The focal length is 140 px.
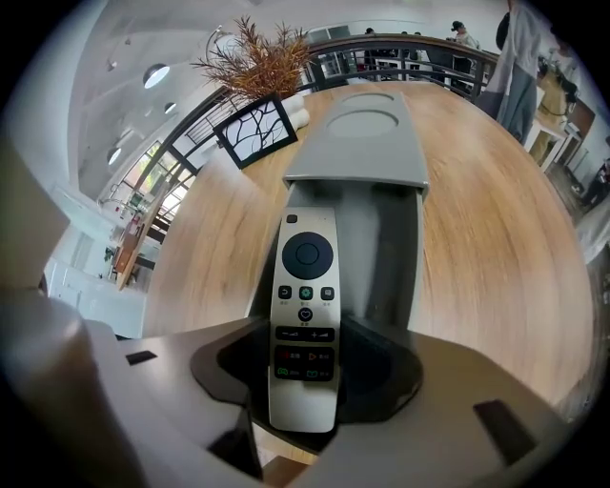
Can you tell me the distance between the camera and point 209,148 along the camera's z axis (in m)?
4.904

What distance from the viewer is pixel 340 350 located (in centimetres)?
7.3

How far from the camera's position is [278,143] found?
275 millimetres

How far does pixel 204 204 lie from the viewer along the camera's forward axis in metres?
0.307

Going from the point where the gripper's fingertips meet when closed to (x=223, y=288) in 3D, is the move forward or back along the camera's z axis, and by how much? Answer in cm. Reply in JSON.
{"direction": "forward", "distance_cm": 7.6}

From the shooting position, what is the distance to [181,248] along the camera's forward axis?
271mm

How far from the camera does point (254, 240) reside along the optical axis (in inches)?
7.72

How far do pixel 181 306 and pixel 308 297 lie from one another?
265 mm

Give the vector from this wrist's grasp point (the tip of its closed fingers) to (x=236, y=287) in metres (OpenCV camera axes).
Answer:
(-0.085, 0.002, 0.069)

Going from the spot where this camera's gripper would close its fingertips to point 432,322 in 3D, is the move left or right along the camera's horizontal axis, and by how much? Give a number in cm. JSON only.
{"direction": "right", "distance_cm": 11.7}

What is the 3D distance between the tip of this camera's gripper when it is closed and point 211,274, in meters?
0.172

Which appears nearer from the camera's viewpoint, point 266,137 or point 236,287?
point 236,287

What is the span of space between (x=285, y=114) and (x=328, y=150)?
221 millimetres

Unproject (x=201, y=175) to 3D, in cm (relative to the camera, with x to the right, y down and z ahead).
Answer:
(-37.2, -24.7, 41.9)

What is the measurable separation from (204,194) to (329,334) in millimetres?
428

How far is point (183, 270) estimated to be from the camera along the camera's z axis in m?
0.236

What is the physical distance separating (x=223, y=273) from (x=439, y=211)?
290mm

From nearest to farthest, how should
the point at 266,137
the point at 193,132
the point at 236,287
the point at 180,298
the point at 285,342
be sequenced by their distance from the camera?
the point at 285,342 → the point at 236,287 → the point at 180,298 → the point at 266,137 → the point at 193,132

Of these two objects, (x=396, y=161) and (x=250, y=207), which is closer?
(x=396, y=161)

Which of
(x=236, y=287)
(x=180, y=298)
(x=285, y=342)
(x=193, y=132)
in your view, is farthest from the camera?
(x=193, y=132)

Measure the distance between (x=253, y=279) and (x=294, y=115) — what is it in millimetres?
356

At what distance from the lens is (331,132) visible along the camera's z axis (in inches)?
5.23

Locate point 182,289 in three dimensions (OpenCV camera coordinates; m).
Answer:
(-0.232, 0.082, 0.216)

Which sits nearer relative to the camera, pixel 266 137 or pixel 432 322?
pixel 432 322

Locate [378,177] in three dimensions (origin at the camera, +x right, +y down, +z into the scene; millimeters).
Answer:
(50, -47, 90)

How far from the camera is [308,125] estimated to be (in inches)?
11.81

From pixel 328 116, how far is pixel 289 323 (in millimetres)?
232
